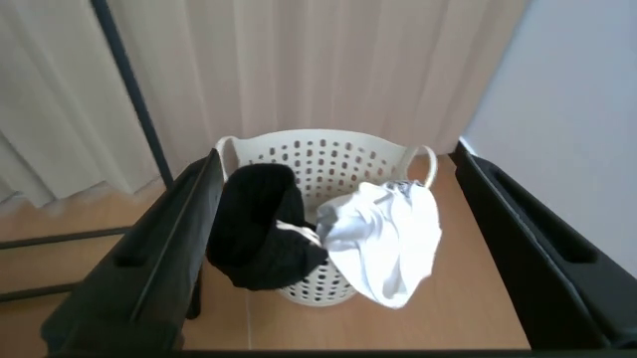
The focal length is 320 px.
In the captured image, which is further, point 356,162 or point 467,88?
point 467,88

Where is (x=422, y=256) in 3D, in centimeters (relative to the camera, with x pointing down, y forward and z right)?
(14.3, 60.6, 19.8)

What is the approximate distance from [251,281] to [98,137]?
0.677m

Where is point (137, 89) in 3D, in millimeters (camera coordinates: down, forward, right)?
(-162, 571, -319)

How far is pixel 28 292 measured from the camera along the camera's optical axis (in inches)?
31.99

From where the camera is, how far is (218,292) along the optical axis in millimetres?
860

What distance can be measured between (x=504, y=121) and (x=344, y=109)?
51.3 cm

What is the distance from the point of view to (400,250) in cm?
58.3

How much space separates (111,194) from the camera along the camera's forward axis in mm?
1071

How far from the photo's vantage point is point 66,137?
907 millimetres

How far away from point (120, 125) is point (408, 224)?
0.828 meters

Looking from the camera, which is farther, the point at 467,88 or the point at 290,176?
the point at 467,88

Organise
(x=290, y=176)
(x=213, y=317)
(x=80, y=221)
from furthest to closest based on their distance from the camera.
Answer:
(x=80, y=221), (x=213, y=317), (x=290, y=176)

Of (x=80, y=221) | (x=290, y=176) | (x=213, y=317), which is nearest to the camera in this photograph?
(x=290, y=176)

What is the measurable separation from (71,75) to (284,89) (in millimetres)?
527

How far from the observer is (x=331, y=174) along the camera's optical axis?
94.8 centimetres

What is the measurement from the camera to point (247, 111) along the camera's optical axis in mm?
959

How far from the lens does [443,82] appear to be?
1.029 metres

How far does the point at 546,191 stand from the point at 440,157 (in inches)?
17.06

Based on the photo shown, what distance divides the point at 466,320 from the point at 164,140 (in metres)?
0.988

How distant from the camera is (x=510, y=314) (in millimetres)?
882

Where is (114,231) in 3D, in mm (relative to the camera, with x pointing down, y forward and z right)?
(153, 959, -605)

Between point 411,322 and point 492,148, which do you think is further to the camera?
point 492,148
